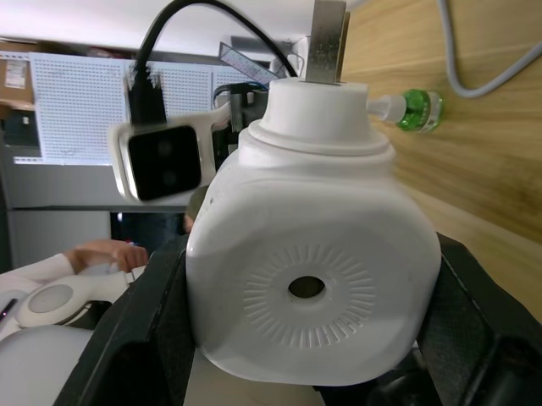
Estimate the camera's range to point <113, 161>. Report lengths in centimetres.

It's 19.5 centimetres away.

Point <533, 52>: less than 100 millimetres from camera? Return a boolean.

false

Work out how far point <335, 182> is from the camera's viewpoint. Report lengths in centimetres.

It's about 6.8 centimetres away.

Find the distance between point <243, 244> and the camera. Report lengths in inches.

About 2.7 inches.

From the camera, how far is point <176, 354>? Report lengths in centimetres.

6.9 centimetres.

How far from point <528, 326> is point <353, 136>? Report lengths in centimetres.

About 4.8 centimetres apart.

